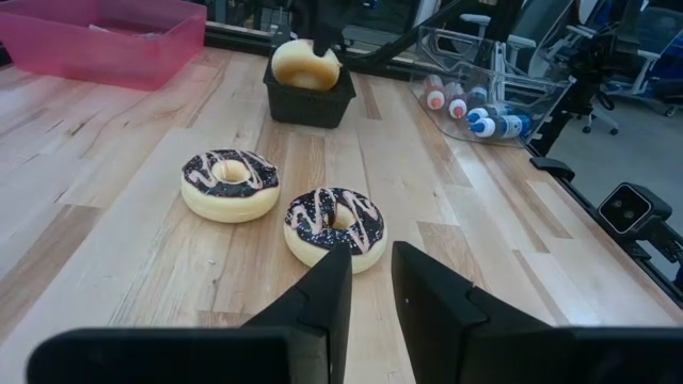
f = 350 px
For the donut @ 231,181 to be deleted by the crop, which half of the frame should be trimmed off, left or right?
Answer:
left
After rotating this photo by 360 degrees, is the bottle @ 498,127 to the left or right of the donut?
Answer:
right
